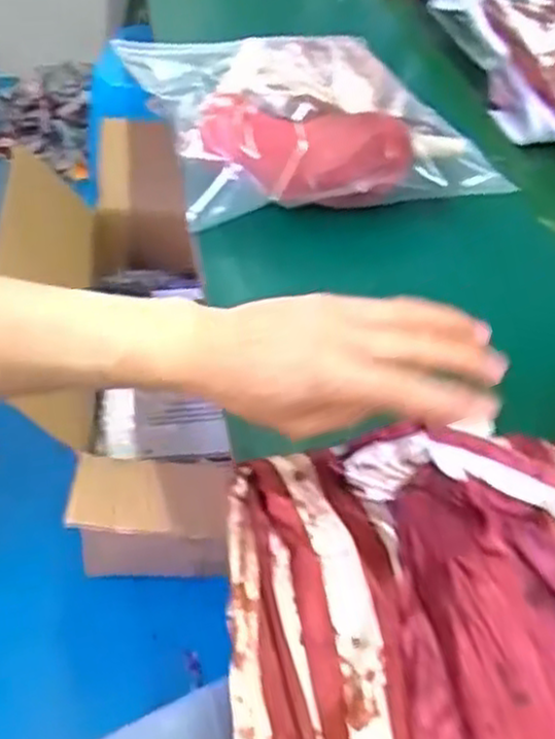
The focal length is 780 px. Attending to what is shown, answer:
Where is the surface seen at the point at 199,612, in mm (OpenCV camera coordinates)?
(-121, 375, 1204)

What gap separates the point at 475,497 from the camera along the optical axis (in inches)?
18.29

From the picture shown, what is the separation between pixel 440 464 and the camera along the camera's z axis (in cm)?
47.1

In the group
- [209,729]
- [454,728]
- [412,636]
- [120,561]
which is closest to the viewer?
[454,728]

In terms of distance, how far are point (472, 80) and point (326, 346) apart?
0.750 meters

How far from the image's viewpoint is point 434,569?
1.380 feet

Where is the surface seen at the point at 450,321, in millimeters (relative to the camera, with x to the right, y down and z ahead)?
(96, -27, 434)

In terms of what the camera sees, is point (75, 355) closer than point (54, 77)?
Yes

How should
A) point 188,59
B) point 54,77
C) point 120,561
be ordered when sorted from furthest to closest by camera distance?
point 54,77 > point 120,561 > point 188,59

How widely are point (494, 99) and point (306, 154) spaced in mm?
339

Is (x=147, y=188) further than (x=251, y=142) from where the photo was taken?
Yes

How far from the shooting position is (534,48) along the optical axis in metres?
0.823

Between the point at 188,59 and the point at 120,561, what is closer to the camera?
the point at 188,59

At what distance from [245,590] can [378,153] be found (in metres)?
0.398

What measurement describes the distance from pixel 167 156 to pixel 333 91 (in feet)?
2.665

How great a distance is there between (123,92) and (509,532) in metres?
1.237

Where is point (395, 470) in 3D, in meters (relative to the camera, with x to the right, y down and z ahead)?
(0.073, 0.062, 0.484)

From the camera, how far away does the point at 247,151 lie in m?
0.667

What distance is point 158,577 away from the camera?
48.42 inches

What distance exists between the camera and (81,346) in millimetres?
417

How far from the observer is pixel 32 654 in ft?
3.940

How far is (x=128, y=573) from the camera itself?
1237mm

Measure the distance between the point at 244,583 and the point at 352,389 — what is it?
13.5cm
